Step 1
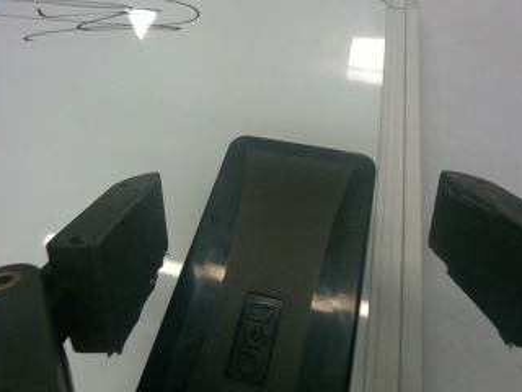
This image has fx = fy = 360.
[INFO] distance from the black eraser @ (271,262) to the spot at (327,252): 0.6 inches
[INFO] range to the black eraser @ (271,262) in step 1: 3.9 inches
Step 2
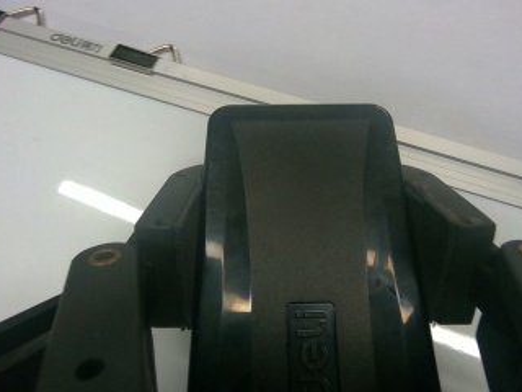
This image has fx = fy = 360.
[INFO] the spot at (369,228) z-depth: 3.1 inches
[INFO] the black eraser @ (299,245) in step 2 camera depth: 3.0 inches
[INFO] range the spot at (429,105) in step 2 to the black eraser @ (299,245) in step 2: 4.0 inches
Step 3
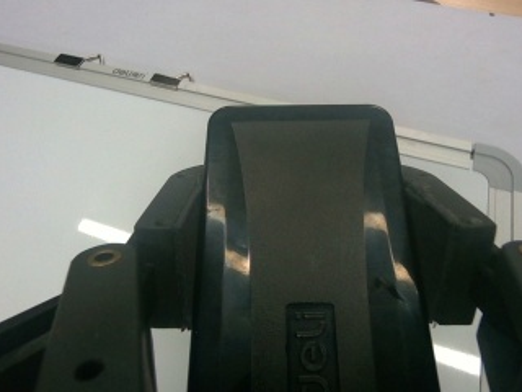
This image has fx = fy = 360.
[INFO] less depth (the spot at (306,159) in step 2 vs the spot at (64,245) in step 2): The spot at (306,159) in step 2
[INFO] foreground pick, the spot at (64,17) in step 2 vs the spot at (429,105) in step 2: The spot at (429,105) in step 2
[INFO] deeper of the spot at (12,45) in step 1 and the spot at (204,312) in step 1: The spot at (12,45) in step 1
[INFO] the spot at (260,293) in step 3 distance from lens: 2.9 inches
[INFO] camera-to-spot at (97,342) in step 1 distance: 2.8 inches
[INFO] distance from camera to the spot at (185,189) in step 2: 3.4 inches
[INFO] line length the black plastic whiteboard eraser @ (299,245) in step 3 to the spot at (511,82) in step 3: 8.7 inches
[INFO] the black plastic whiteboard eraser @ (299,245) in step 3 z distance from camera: 3.0 inches
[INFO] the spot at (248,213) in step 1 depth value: 4.2 inches
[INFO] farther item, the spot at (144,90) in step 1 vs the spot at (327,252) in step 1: The spot at (144,90) in step 1
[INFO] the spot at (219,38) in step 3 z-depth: 10.0 inches
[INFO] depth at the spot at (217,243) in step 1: 4.1 inches
